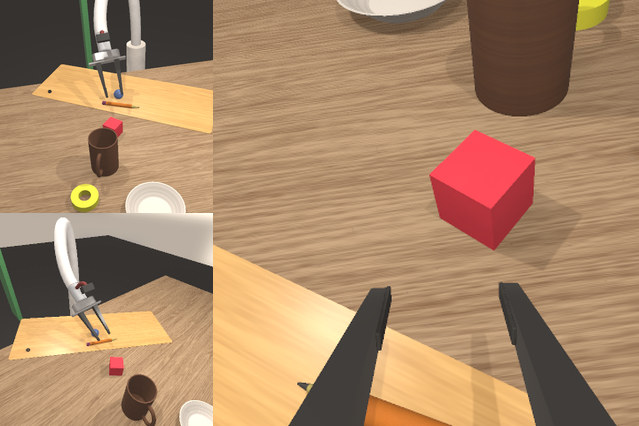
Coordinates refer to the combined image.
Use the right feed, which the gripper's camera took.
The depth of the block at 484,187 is ten inches.
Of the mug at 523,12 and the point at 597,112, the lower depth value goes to the mug at 523,12.
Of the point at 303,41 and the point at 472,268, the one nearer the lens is the point at 472,268.
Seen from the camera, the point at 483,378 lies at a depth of nine inches.
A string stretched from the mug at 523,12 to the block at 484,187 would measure five inches.
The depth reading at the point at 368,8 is eighteen inches.
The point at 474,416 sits eight inches from the camera.
